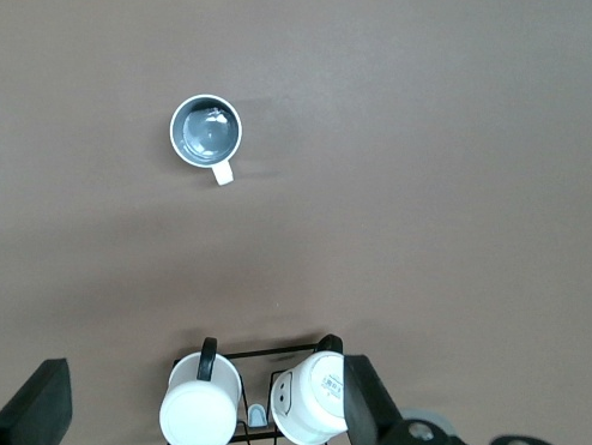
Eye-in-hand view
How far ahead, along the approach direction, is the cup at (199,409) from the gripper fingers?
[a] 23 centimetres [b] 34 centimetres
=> b
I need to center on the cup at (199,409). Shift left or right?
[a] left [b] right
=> a
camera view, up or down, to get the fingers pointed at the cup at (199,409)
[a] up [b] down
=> b
